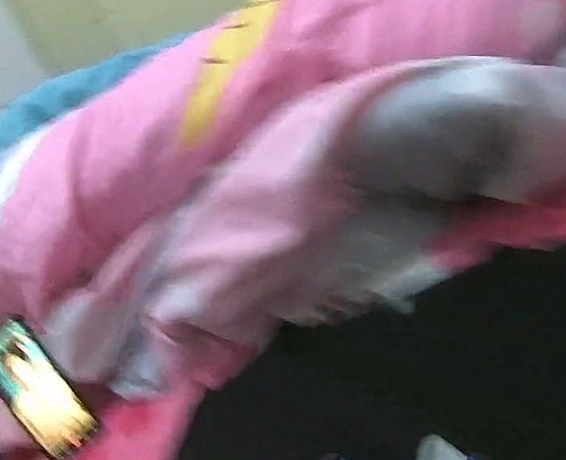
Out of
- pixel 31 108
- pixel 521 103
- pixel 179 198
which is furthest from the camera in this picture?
pixel 31 108

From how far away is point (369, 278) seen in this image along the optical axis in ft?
1.692

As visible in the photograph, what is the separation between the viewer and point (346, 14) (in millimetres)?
524

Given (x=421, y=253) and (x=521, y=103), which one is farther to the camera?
(x=421, y=253)

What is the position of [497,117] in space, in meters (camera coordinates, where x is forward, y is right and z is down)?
(0.401, 0.145, -0.081)

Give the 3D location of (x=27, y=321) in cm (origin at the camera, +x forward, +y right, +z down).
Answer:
(58.6, -26.7, 8.3)

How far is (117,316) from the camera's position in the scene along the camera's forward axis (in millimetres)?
578

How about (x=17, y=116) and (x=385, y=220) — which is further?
(x=17, y=116)

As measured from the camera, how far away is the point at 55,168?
21.96 inches

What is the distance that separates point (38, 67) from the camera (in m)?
2.290

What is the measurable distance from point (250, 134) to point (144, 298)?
17.9cm

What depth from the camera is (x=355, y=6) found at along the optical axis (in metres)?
0.525

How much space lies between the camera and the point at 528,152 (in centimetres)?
41.9

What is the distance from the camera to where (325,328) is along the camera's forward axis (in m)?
0.497

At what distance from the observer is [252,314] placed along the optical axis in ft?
1.745

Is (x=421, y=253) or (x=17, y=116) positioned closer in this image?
(x=421, y=253)

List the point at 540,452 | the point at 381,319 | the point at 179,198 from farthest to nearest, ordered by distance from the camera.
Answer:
the point at 179,198 > the point at 381,319 > the point at 540,452

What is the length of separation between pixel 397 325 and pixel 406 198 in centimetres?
12.3

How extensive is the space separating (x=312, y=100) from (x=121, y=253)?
0.760 ft

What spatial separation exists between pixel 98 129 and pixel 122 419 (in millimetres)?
283

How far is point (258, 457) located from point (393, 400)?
10.5cm

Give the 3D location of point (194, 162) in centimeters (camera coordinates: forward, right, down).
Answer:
(54.8, -8.1, -6.2)

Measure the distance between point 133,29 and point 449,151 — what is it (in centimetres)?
198.9
